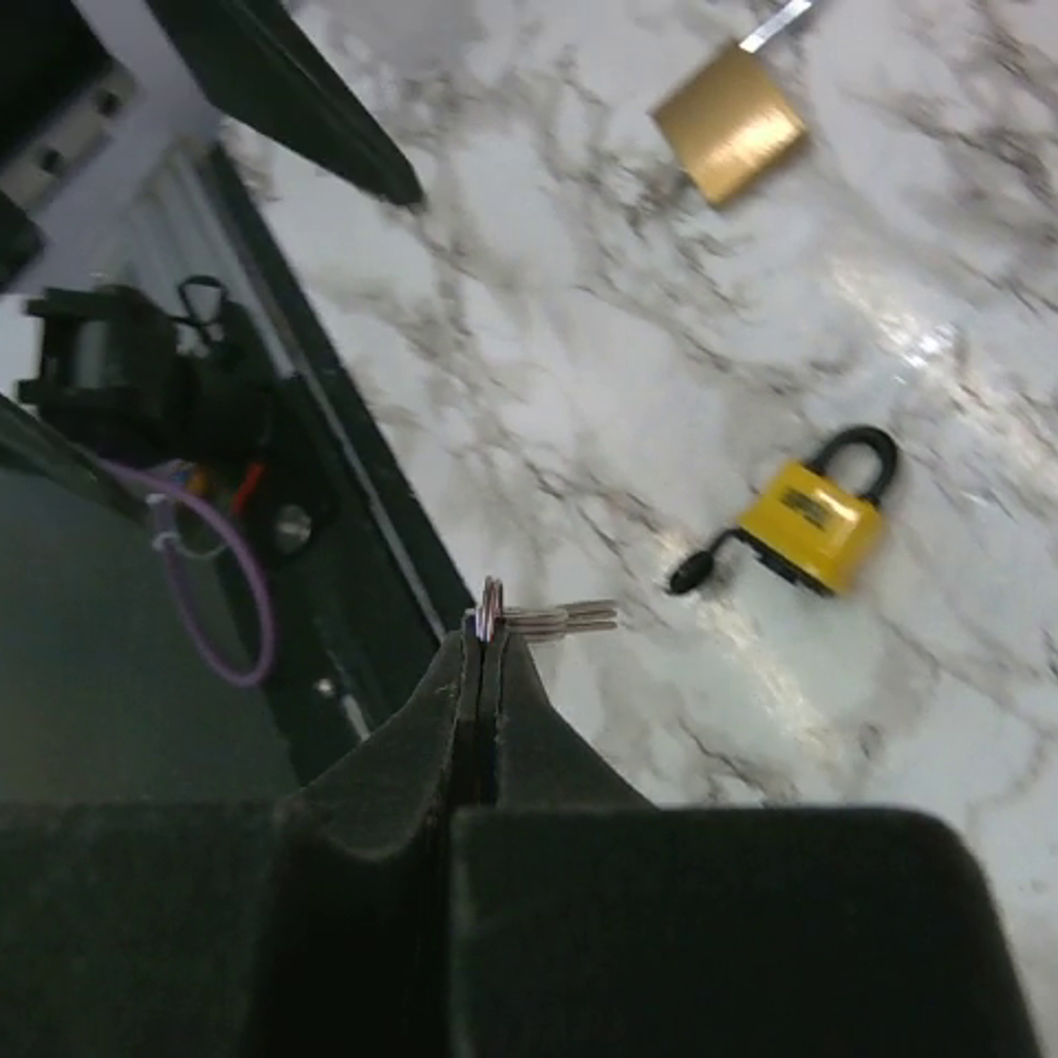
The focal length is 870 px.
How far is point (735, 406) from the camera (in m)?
0.38
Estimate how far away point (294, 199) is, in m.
0.59
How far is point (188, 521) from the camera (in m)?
0.60
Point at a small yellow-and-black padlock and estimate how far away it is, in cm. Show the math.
Pixel: (812, 530)
Opposite edges: (762, 494), (849, 587)
Size in the image = sqrt((849 - 762)^2 + (587 - 494)^2) = 127 px
True size ≈ 4.9 cm
Depth = focal length * true size / size in the image = 870 * 4.9 / 127 = 33.6 cm
